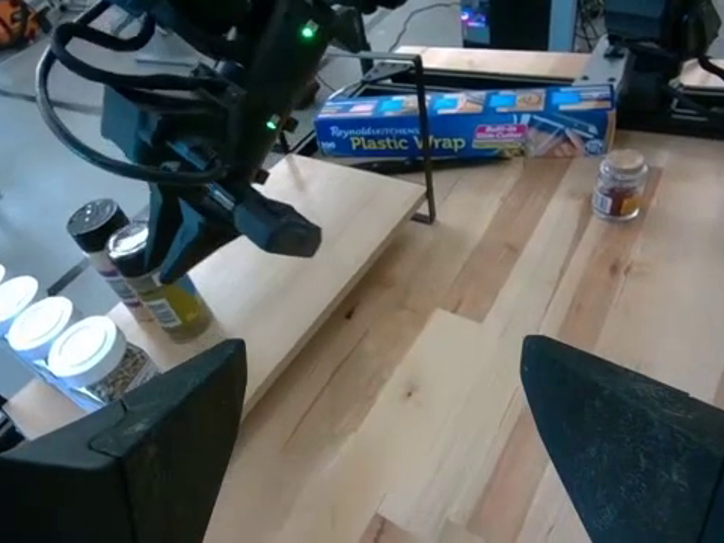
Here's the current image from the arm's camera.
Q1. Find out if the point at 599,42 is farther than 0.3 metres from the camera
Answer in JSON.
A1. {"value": true}

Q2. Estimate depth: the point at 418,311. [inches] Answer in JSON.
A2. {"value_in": 17.8}

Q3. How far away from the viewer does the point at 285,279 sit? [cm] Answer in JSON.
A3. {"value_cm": 44.9}

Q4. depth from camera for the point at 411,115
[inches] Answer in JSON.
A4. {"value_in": 23.0}

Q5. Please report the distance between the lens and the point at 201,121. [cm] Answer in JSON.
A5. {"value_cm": 27.0}

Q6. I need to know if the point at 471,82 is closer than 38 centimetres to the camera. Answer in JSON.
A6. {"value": false}

